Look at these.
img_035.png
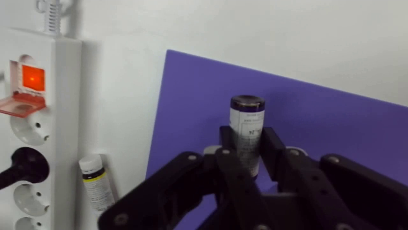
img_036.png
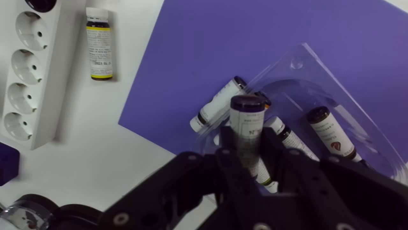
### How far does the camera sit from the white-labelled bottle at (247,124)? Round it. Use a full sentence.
The white-labelled bottle at (247,124) has a depth from the camera of 6 inches.

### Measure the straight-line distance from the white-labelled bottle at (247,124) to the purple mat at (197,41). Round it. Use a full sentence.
distance from the white-labelled bottle at (247,124) to the purple mat at (197,41) is roughly 5 inches

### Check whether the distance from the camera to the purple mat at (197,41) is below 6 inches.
no

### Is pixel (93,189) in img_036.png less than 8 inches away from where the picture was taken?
no

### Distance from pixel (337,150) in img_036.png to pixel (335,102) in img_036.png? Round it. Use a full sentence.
Between pixel (335,102) in img_036.png and pixel (337,150) in img_036.png, the distance is 2 inches.

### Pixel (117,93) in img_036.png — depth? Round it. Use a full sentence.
Pixel (117,93) in img_036.png appears at a camera distance of 12 inches.

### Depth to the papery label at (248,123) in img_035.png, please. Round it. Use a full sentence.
The estimated depth of the papery label at (248,123) in img_035.png from the camera is 6 inches.

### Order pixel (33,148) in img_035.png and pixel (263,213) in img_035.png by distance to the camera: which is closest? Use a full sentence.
Depth-wise, of pixel (33,148) in img_035.png and pixel (263,213) in img_035.png, the nearer is pixel (263,213) in img_035.png.

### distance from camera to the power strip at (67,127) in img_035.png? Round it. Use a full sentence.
Along the camera's viewing axis, the power strip at (67,127) in img_035.png is 9 inches out.

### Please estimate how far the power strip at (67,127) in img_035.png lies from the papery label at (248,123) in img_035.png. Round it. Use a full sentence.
A straight line from the power strip at (67,127) in img_035.png to the papery label at (248,123) in img_035.png would be 7 inches long.

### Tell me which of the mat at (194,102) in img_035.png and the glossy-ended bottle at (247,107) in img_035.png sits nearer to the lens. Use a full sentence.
Checking the mat at (194,102) in img_035.png against the glossy-ended bottle at (247,107) in img_035.png, the one with less depth is the glossy-ended bottle.

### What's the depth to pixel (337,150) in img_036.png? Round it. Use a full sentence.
From the lens, pixel (337,150) in img_036.png is about 10 inches away.

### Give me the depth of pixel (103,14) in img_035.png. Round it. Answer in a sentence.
The camera's distance to pixel (103,14) in img_035.png comes out to 9 inches.

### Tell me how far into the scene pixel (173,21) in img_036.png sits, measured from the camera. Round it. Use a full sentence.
Pixel (173,21) in img_036.png appears at a camera distance of 10 inches.

